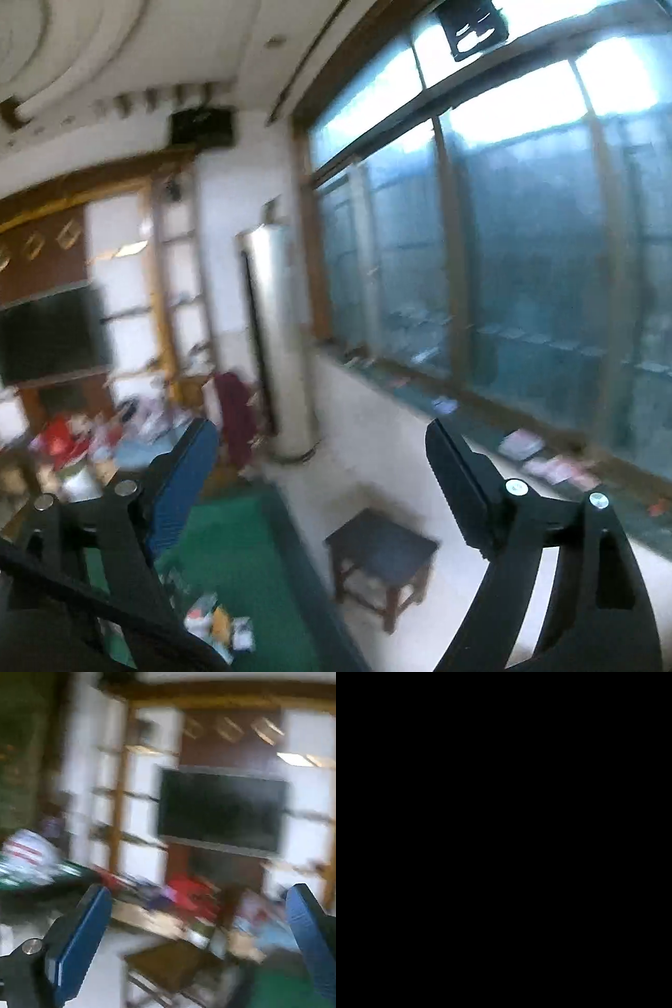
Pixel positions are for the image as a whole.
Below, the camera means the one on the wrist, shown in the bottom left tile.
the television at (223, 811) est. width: 1.9 feet
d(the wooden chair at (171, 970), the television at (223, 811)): 4.7 feet
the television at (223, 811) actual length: 3.6 feet
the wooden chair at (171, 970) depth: 3.8 feet
